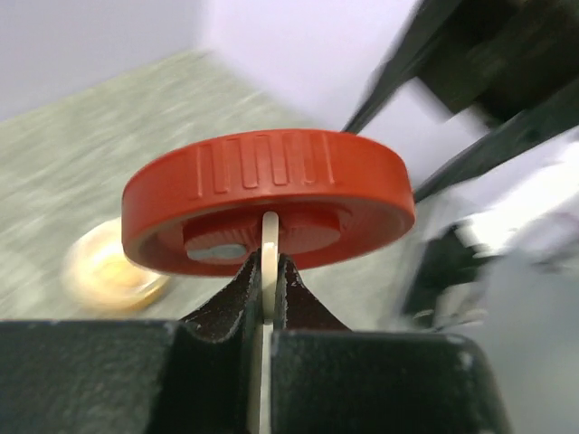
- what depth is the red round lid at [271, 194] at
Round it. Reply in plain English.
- The red round lid at [271, 194] is at a depth of 10 centimetres.
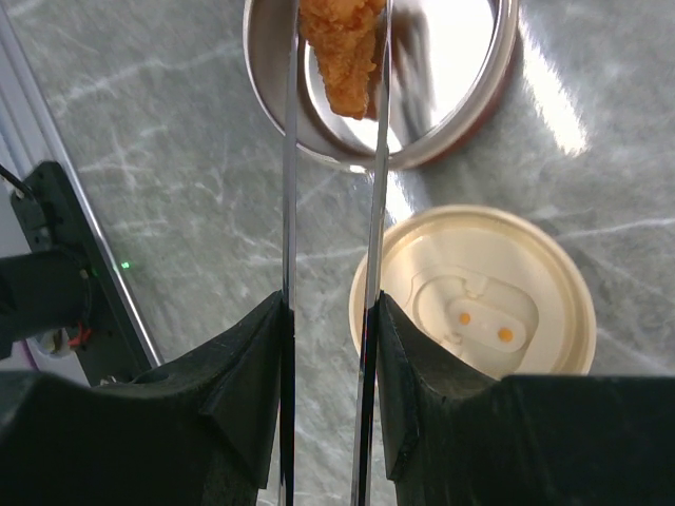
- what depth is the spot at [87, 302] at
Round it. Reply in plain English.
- The spot at [87, 302] is at a depth of 32 centimetres.
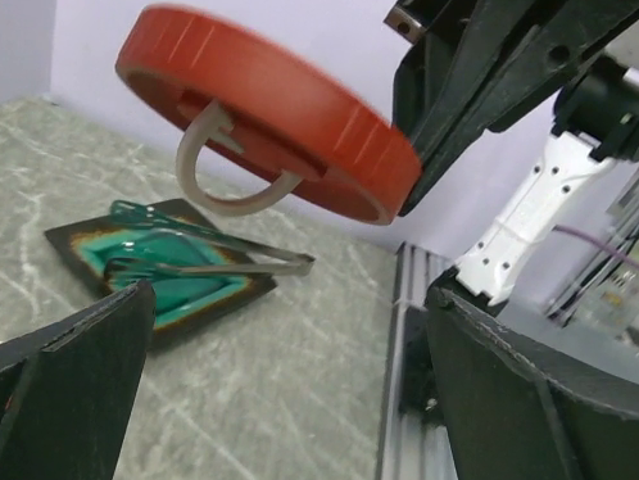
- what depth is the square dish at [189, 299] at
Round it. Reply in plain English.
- The square dish at [189, 299] is at a depth of 59 centimetres.
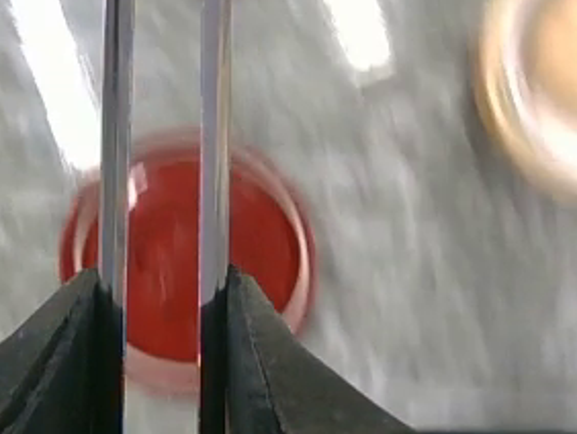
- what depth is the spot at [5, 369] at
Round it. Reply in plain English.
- The spot at [5, 369] is at a depth of 9 centimetres.
